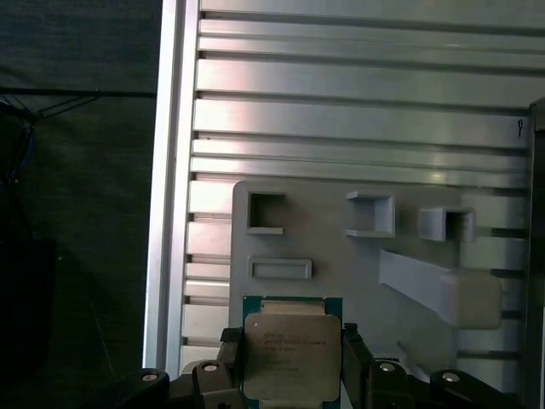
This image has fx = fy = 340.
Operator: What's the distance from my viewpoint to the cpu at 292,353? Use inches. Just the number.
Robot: 5.8
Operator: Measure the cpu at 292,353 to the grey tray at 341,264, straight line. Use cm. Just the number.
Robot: 18.1
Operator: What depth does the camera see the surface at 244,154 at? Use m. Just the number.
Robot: 0.330
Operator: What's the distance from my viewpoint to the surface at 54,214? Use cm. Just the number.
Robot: 118.0
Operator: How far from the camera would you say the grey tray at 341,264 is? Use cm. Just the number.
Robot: 32.0
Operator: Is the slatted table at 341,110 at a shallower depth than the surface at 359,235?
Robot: nope
